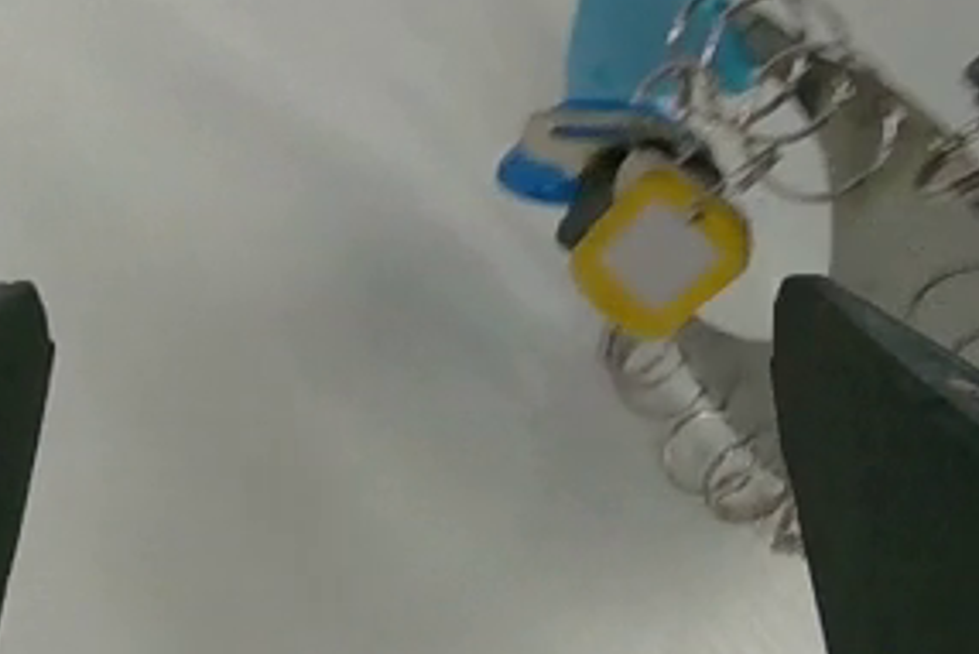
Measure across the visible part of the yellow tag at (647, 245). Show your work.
Actual span ≈ 2.3 cm
Opposite edges: (605, 213), (714, 297)
Span in pixels = √((714 − 605)² + (297 − 213)²) = 138 px
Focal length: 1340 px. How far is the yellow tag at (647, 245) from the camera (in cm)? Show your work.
Depth = focal length × actual span / span in pixels = 1340 × 2.3 / 138 = 22.3 cm
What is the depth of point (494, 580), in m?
0.312
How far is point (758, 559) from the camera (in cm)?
32.1
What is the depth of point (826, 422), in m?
0.129
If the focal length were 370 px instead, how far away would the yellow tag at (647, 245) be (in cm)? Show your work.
Depth = focal length × actual span / span in pixels = 370 × 2.3 / 138 = 6.2 cm
